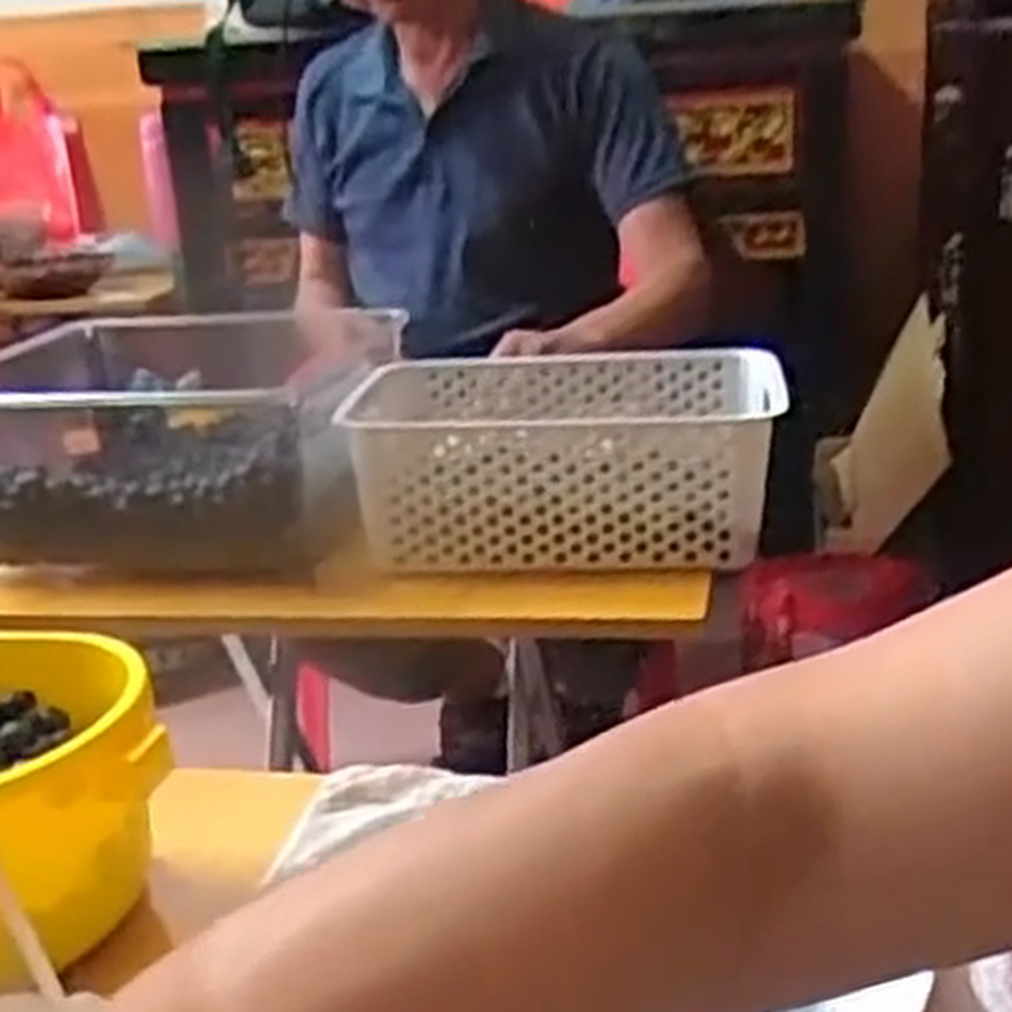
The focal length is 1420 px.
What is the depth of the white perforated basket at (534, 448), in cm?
103.8
